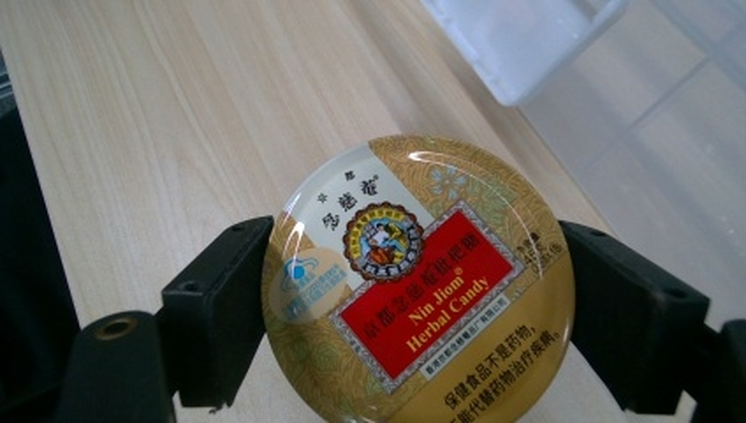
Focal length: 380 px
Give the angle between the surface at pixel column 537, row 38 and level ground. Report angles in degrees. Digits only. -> 56
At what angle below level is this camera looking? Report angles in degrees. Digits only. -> 71
